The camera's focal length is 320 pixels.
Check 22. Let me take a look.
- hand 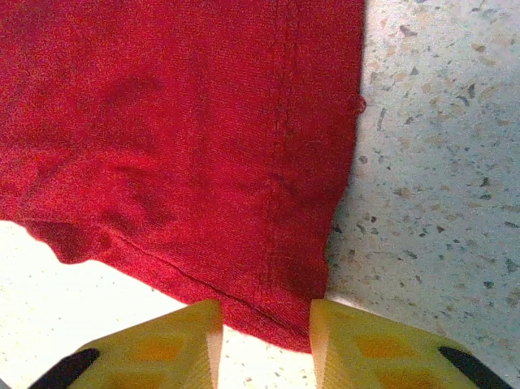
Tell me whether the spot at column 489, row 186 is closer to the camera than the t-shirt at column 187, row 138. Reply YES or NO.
YES
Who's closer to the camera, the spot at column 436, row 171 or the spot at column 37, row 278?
spot at column 436, row 171
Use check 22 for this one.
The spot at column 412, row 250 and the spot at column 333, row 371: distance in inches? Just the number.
1.6
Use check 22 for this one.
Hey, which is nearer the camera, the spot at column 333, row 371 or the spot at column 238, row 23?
spot at column 333, row 371
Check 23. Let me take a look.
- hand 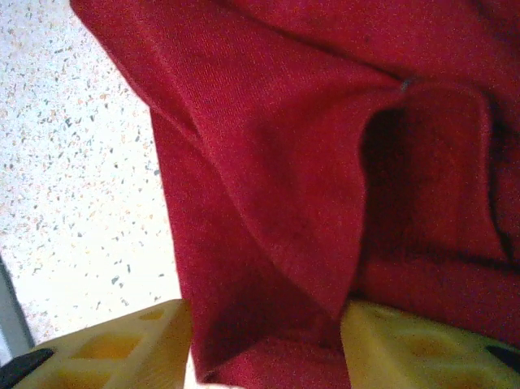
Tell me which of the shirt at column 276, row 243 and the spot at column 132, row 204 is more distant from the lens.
spot at column 132, row 204
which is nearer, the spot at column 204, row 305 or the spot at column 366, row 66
spot at column 366, row 66
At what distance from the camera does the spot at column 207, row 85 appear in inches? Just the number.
3.7
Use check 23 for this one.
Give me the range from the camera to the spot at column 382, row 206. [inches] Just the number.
3.4
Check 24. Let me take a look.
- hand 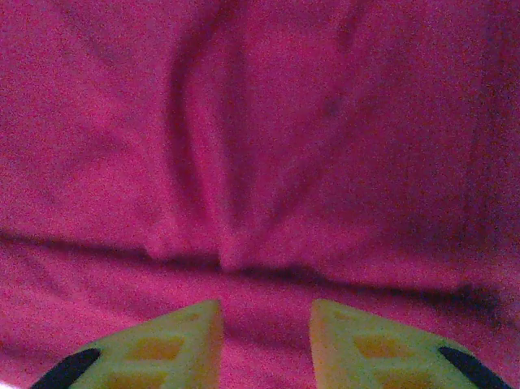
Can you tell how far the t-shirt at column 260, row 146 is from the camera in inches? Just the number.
6.0
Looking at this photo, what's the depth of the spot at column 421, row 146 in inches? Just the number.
5.3
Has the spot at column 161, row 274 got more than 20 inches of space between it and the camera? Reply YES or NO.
NO
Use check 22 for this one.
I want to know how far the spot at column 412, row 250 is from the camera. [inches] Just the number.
3.4
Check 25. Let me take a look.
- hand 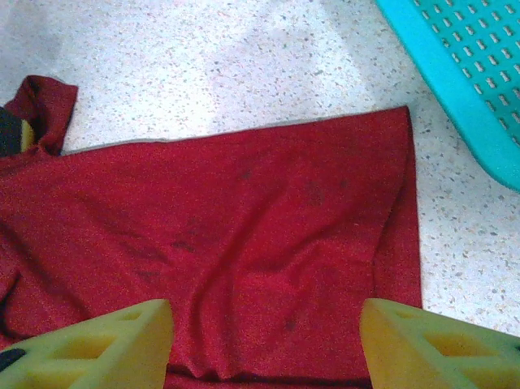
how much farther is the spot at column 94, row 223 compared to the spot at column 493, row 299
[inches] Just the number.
4.7
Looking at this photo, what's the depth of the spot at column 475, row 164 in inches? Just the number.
8.4
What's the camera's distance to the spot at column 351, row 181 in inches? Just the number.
9.4
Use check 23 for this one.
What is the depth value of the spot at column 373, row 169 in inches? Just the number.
3.4
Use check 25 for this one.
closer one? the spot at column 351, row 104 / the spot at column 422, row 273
spot at column 422, row 273
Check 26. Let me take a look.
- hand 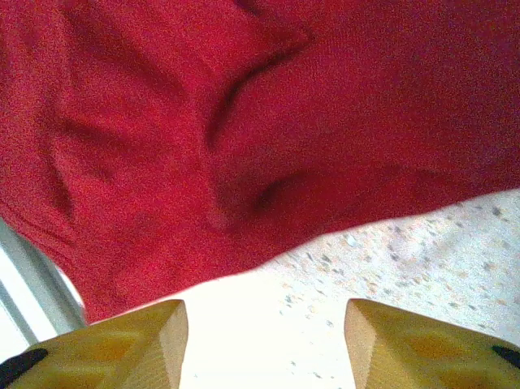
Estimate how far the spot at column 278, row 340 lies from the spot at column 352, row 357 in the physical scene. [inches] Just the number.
2.7
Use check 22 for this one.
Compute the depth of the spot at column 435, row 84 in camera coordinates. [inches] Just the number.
3.0
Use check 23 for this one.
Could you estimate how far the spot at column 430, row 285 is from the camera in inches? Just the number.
3.1
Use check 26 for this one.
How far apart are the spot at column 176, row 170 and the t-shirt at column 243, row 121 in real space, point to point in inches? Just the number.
1.4
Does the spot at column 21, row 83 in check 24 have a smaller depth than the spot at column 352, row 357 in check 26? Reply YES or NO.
NO
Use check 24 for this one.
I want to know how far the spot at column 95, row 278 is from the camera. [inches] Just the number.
7.2
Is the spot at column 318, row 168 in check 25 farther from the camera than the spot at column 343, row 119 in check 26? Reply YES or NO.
YES
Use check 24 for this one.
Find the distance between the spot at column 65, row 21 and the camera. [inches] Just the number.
6.8
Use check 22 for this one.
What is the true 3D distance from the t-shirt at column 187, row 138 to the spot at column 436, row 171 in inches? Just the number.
3.1
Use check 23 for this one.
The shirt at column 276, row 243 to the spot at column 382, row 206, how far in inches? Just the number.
1.2
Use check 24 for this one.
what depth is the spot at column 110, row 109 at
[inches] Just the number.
6.6
